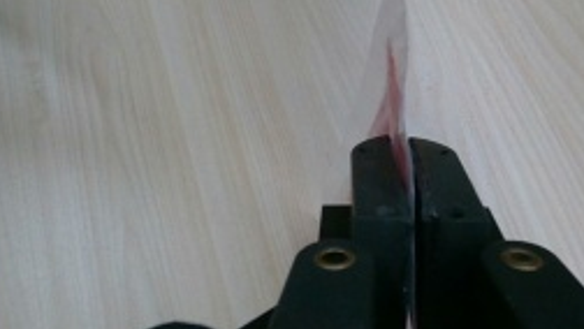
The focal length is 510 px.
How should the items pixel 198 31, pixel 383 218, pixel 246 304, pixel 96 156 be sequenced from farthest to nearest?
pixel 198 31 > pixel 96 156 > pixel 246 304 > pixel 383 218

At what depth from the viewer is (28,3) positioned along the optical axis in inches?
12.14

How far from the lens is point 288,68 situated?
0.301m

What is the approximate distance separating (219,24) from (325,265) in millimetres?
261

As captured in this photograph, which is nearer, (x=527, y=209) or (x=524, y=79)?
(x=527, y=209)

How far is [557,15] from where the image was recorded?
317 mm

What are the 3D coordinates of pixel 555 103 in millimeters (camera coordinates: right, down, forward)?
(166, -39, 299)

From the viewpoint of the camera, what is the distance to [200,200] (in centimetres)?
27.9

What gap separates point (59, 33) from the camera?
0.304 metres

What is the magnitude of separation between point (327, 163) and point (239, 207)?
2.13 inches

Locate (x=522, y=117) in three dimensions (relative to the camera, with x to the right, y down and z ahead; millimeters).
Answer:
(143, -29, 296)

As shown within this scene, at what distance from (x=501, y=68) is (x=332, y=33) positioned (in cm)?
11.0

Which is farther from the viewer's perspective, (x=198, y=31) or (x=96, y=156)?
(x=198, y=31)

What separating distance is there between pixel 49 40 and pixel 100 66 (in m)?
0.033

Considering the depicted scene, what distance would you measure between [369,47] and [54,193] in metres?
0.193

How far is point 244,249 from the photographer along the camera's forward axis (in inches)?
10.71

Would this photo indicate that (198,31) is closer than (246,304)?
No

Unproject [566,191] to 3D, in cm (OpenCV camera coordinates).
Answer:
(16.4, 1.6, 28.4)

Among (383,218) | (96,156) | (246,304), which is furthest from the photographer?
(96,156)

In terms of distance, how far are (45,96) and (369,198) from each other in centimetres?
26.0

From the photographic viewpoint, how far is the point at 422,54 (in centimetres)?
30.5

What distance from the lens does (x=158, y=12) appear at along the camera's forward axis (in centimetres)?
30.9

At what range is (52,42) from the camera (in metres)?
0.302
